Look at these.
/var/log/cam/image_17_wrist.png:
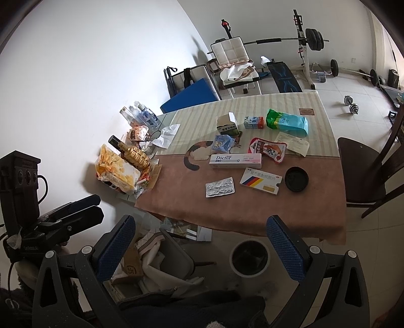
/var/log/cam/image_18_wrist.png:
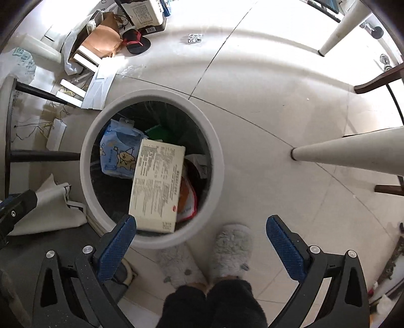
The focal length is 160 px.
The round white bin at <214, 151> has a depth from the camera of 195 mm.
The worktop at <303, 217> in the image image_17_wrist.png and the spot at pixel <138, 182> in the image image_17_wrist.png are 734 mm apart.
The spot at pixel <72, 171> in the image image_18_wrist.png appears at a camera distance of 505 mm.
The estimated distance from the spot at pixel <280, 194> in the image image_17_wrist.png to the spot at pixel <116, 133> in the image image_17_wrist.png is 964 mm.
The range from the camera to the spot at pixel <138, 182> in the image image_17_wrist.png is 751 mm.
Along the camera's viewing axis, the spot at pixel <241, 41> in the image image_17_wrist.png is 1364 mm out.
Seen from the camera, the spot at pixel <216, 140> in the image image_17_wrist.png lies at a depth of 688 mm.
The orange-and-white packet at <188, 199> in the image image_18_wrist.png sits 234 mm from the camera.
